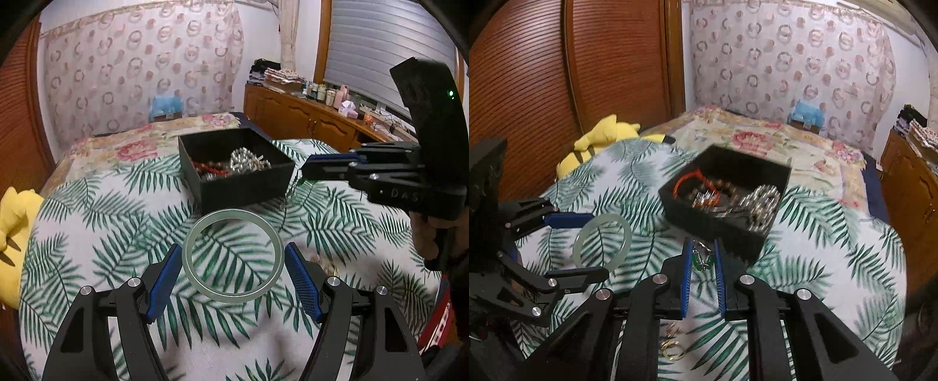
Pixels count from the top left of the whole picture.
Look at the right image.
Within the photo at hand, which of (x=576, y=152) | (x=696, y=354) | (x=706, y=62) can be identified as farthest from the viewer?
(x=706, y=62)

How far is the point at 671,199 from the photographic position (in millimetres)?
199

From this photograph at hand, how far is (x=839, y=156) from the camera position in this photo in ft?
3.091

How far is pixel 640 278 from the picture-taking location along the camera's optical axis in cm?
18.2

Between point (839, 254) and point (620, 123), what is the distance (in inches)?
32.62

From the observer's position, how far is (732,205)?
0.249 metres

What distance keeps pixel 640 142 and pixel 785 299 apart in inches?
17.73

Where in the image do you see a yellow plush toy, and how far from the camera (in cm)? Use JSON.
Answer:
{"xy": [598, 139], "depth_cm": 63.1}

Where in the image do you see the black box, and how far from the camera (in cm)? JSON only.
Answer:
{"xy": [691, 217], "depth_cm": 20.1}

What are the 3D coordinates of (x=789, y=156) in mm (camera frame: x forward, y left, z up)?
(925, -471, 188)

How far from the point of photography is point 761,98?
1.798 m

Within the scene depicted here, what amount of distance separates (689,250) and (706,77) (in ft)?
7.647

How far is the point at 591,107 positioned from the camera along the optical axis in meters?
0.785

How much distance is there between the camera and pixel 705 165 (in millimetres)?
281

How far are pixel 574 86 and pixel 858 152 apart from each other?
5.866 feet

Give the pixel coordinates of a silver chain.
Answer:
(700, 259)

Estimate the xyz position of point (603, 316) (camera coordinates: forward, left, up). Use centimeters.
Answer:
(5.1, 3.9, -4.8)

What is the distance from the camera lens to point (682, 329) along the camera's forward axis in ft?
0.458

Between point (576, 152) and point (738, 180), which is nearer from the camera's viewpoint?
point (738, 180)

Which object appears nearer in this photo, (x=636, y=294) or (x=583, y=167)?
(x=636, y=294)
